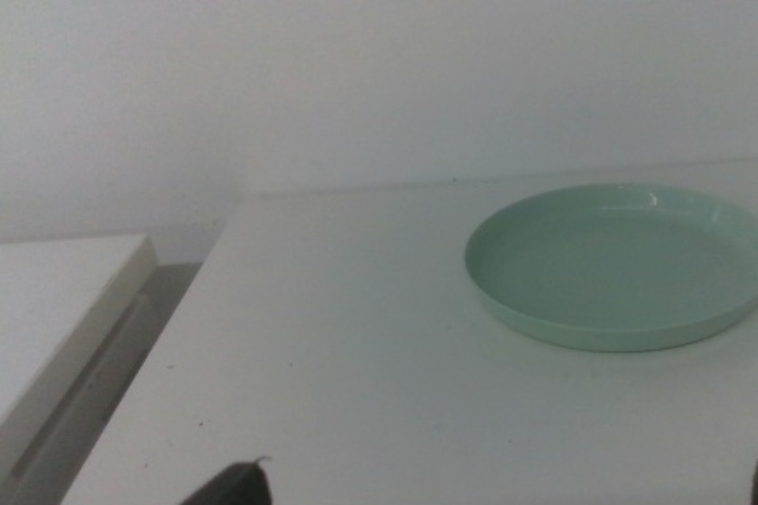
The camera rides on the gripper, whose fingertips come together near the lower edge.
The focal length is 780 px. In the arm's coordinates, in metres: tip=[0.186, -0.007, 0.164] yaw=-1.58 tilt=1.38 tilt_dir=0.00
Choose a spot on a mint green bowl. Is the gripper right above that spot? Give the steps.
Mint green bowl: pixel (625, 265)
Spot straight below the gripper: below the image
Gap right in the image: about 0.074 m
Gap up in the image: about 0.335 m
Image right, in the arm's axes = (cos(yaw), sin(yaw)) = (cos(-1.58), sin(-1.58)) = (-0.009, -1.000)
Image up, in the arm's axes = (-sin(yaw), cos(yaw)) = (1.000, -0.009)
Move = gap right * image right + gap up * image up = 0.074 * (-0.009, -1.000) + 0.335 * (1.000, -0.009) = (0.334, -0.077) m
Target = tip + move = (0.186, -0.007) + (0.334, -0.077) = (0.520, -0.084) m
Length of the move = sqrt(0.334^2 + (-0.077)^2) = 0.343 m
Lined up (within 0.02 m)? 0.343 >= 0.02, so no
